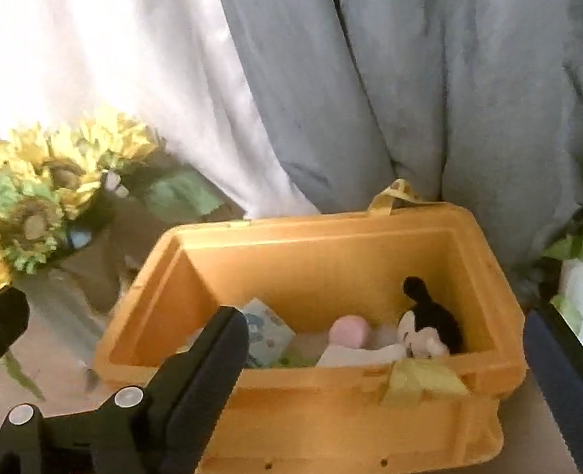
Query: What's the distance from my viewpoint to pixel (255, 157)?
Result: 48 cm
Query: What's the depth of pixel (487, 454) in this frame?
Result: 28 cm
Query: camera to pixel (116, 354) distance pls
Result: 28 cm
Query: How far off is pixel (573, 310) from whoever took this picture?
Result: 25 cm
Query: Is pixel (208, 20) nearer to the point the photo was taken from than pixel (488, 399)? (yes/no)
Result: no
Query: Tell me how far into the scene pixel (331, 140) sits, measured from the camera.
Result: 39 cm
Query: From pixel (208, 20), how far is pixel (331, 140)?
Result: 20 cm
